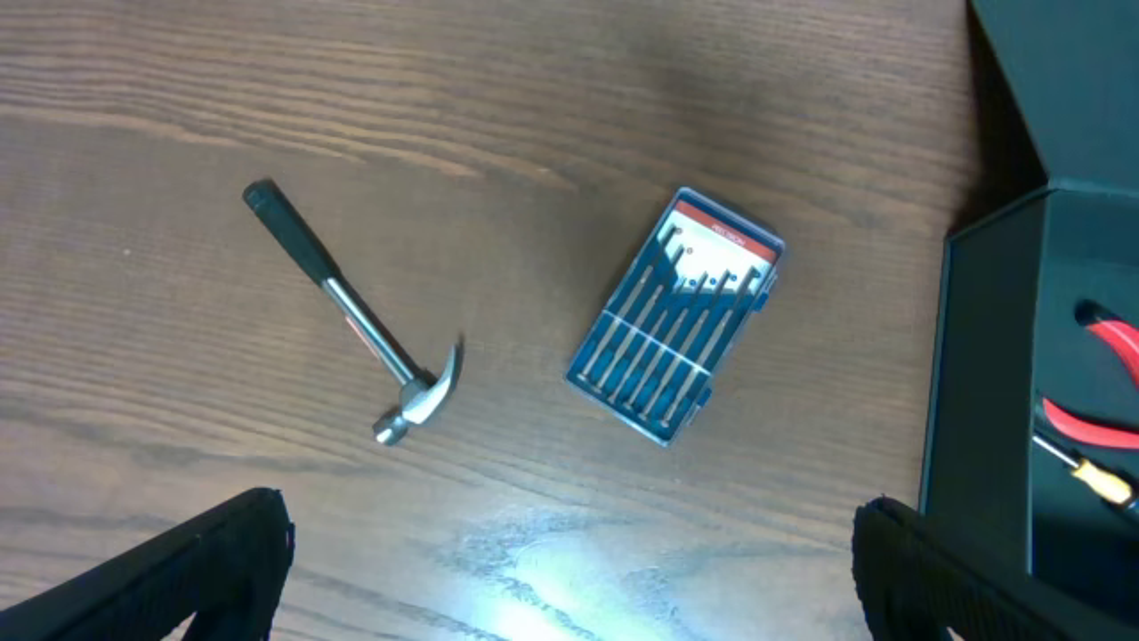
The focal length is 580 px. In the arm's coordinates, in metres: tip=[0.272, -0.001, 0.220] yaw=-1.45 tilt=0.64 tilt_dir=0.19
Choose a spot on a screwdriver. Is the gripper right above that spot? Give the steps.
Screwdriver: pixel (1109, 486)
Spot straight below the gripper: (592, 456)
Offset right in the image: about 0.262 m
Offset up in the image: about -0.012 m
Image right, in the arm's axes = (cos(yaw), sin(yaw)) = (cos(-1.45), sin(-1.45)) = (0.121, -0.993)
Image up, in the arm's axes = (-sin(yaw), cos(yaw)) = (0.993, 0.121)
Move = offset right * image right + offset up * image up = 0.262 * (0.121, -0.993) + (-0.012) * (0.993, 0.121) = (0.020, -0.262) m
Target = tip + move = (0.272, -0.001) + (0.020, -0.262) = (0.292, -0.263) m
Distance to move = sqrt(0.020^2 + (-0.262)^2) = 0.263 m
Lined up (within 0.02 m)? 0.263 >= 0.02, so no
